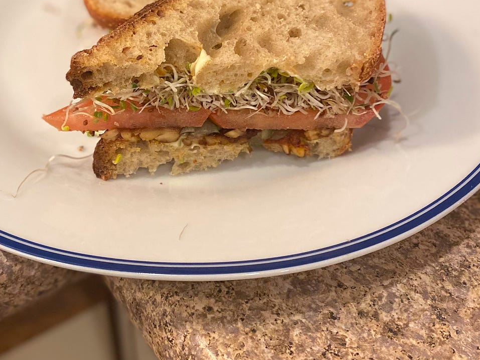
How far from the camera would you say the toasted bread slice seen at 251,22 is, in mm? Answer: 384 millimeters
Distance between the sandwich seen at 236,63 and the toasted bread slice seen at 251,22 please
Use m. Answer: 0.029 meters
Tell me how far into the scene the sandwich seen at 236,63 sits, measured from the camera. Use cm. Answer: 36.2 centimeters
